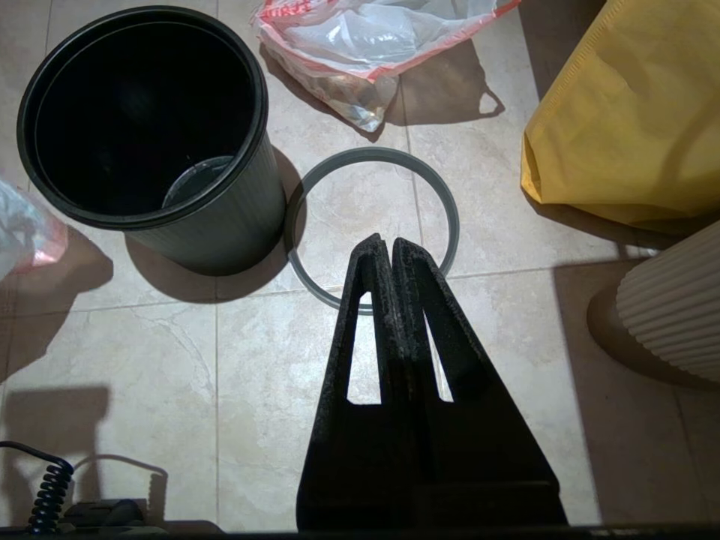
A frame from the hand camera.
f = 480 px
measured distance the spot at pixel 624,302 to the spot at pixel 693,114 (metres):
0.21
measured distance the spot at pixel 418,159 to the spot at pixel 668,448 (metres):
0.52
measured distance the spot at pixel 115,449 to the spot at pixel 566,66 (metres):
0.76
the spot at pixel 566,66 z-depth (metres):
0.58
lens-to-spot at pixel 115,449 distance (metres):
0.64
